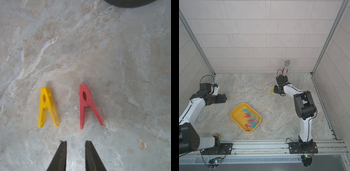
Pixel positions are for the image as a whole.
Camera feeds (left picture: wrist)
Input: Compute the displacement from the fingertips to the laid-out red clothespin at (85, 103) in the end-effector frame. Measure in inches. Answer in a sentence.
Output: The move is 0.4 inches right, 0.7 inches up and 1.6 inches forward.
